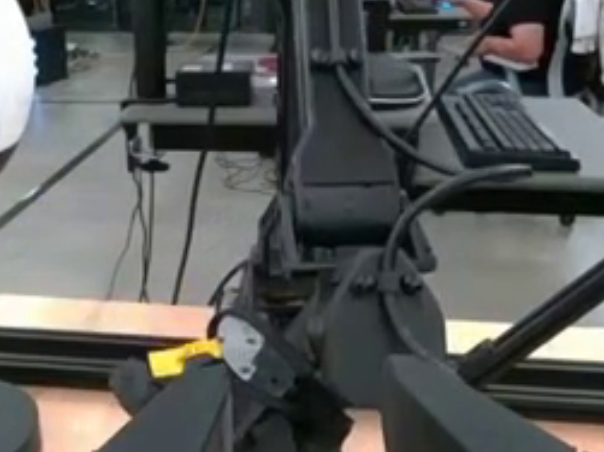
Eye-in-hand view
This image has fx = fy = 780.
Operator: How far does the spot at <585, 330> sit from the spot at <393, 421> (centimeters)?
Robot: The estimated distance from the spot at <585, 330> to the spot at <393, 421> is 79.5 centimetres.
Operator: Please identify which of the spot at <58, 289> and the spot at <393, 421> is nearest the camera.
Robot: In this photo, of the spot at <58, 289> and the spot at <393, 421>, the one closer to the camera is the spot at <393, 421>.
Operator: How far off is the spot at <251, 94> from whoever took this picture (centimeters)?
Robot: The camera sees the spot at <251, 94> at a depth of 119.0 centimetres.
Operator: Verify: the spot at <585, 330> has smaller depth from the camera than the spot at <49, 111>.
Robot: Yes
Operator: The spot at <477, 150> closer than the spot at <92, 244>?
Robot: Yes
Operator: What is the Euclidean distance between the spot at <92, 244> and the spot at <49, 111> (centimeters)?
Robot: The Euclidean distance from the spot at <92, 244> to the spot at <49, 111> measures 253.2 centimetres.
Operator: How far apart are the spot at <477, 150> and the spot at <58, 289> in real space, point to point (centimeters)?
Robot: The real-world distance between the spot at <477, 150> and the spot at <58, 289> is approximately 209.4 centimetres.
